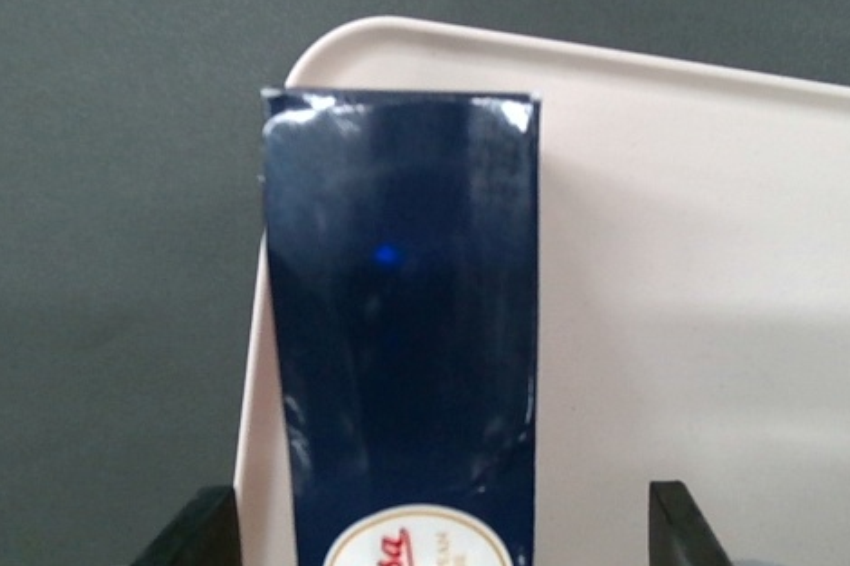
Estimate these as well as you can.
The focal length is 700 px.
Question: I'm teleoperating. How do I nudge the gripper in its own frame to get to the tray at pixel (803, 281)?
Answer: right 117 mm / up 33 mm / forward 74 mm

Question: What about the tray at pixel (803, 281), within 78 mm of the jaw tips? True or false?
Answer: false

